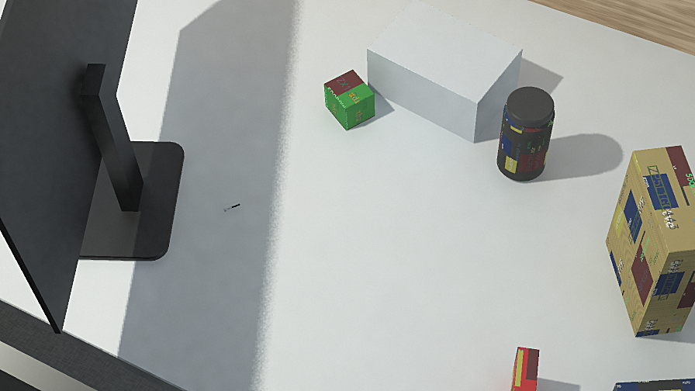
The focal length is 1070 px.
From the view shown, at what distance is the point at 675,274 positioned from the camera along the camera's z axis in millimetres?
1354

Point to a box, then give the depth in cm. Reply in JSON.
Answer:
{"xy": [655, 240], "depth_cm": 135.2}

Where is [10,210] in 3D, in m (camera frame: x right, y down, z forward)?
(-0.369, 0.017, 1.173)

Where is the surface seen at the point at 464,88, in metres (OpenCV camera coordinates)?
(0.178, -0.162, 1.631)

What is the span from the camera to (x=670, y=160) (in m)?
1.388

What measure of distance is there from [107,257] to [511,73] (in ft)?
2.242

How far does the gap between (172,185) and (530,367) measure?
2.043 ft

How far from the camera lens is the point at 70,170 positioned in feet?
4.531

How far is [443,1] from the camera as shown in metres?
1.878

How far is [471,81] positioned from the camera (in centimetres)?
163.9

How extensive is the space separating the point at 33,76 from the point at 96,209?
42.5 cm

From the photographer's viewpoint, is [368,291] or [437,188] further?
[437,188]

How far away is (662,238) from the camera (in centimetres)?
132.7

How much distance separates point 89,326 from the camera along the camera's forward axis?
1524 millimetres

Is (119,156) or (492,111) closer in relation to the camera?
(119,156)

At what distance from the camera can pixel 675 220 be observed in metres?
1.335

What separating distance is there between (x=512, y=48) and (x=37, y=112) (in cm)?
76.3

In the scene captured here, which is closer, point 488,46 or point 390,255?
point 390,255

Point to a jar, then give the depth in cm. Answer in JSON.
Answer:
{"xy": [525, 133], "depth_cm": 154.7}
